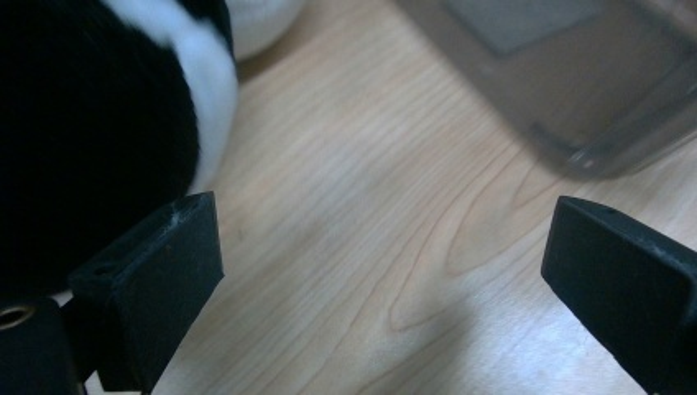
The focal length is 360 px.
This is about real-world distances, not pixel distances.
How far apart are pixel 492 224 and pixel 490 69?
8.1 cm

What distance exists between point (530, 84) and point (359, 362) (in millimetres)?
144

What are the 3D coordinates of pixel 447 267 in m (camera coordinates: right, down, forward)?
(0.035, 0.025, 0.127)

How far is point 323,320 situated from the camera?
119mm

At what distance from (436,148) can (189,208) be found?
0.104 metres

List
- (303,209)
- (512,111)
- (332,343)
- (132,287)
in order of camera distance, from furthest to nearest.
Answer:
1. (512,111)
2. (303,209)
3. (332,343)
4. (132,287)

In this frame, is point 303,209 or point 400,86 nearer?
point 303,209

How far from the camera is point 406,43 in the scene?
17.8 centimetres

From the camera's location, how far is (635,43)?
0.180 m

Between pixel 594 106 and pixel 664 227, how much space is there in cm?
6.0

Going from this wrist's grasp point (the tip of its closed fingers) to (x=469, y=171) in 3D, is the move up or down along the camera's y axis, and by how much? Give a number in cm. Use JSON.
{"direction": "up", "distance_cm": 1.8}

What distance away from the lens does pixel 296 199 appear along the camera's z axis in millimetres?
138

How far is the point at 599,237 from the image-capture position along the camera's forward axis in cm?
7.2

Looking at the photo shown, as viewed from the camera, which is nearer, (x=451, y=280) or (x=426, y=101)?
(x=451, y=280)

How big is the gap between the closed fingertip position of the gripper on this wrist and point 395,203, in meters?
0.027

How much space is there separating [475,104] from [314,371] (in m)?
0.128

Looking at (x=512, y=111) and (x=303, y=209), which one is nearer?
(x=303, y=209)

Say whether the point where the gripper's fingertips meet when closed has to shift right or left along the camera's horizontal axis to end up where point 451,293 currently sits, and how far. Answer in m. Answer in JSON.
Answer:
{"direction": "right", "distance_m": 0.026}

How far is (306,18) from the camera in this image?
18.6 cm

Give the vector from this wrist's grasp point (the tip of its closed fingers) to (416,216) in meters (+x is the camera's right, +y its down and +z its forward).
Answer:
(0.016, 0.000, 0.022)

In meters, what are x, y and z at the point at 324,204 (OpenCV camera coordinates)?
(-0.009, 0.003, 0.138)

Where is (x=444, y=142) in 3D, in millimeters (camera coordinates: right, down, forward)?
(41, -24, 151)

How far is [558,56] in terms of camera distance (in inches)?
6.89

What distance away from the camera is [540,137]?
15.3 cm

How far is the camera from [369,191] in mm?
140

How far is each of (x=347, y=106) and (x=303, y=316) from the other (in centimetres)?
9.2

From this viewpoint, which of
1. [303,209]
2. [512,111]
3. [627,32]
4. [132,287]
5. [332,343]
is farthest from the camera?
[627,32]
